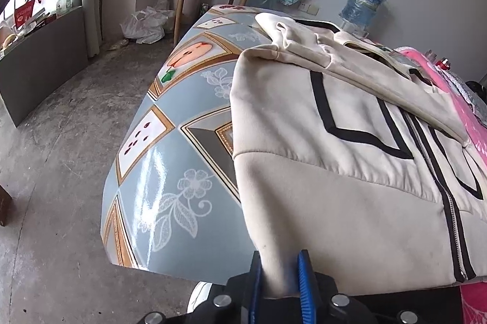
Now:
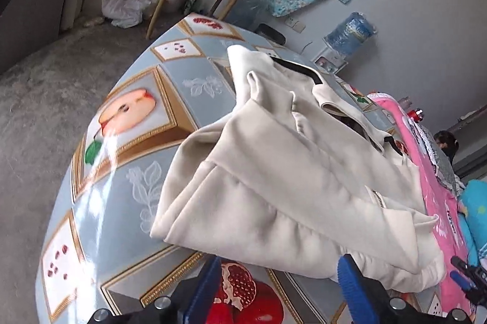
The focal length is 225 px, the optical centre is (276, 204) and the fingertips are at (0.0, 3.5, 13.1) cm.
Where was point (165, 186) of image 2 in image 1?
[236, 72]
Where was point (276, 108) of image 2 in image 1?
[304, 41]
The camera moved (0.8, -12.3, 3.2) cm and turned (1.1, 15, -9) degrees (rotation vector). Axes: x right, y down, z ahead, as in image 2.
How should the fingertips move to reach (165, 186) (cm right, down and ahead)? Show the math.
In image 1: (236, 72)
Lens distortion: too large to triangulate
Estimated depth: about 14.7 cm
Right of the camera: about -8.0 cm
Down from the camera: about -1.3 cm
From the fingertips = (right, down, depth) - fingertips = (-8.0, -1.3, 14.7) - (0.0, 3.5, 13.1) = (-8.0, -4.8, 1.6) cm
If I closed now, would that point be between the fingertips? no
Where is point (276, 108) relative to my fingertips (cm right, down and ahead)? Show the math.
In image 1: (304, 41)
Lens distortion: too large to triangulate
Estimated depth: about 24.8 cm
Right of the camera: about 0.0 cm
Down from the camera: about -11.3 cm
From the fingertips = (right, down, depth) - fingertips = (0.0, -11.3, 24.8) - (0.0, 3.5, 13.1) = (0.0, -14.8, 11.7) cm
If I closed now, would that point be between the fingertips? no
